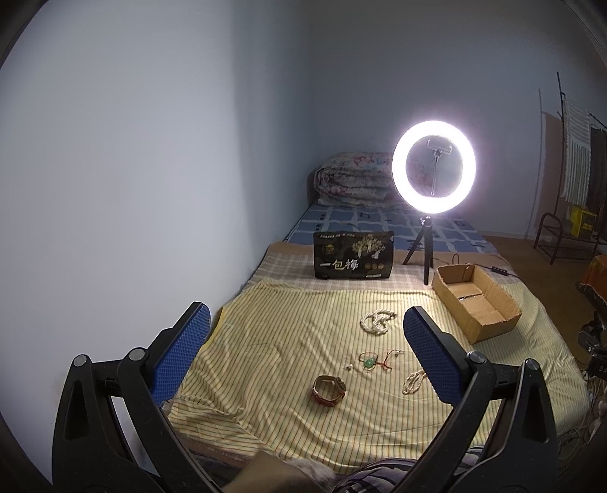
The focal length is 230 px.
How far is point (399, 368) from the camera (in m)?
0.38
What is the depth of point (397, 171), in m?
0.57
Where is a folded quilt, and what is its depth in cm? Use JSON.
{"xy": [353, 178], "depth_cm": 135.2}
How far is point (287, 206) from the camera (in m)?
1.05
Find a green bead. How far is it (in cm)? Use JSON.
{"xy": [370, 363], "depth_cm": 40.5}
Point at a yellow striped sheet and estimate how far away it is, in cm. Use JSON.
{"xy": [266, 322], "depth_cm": 51.7}
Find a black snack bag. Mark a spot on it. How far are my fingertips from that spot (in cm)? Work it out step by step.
Where the fingertips would meet: pixel (303, 299), depth ≈ 13.1 cm
Black snack bag: pixel (353, 256), depth ≈ 66.8 cm
Forward = object depth − fingertip depth = 66.8 − 13.1 = 53.7 cm
Right of the fingertips ≈ 14.5 cm
Down from the fingertips ≈ 1.6 cm
Straight-line distance = √(forward² + right² + down²) = √(53.7² + 14.5² + 1.6²) = 55.6 cm
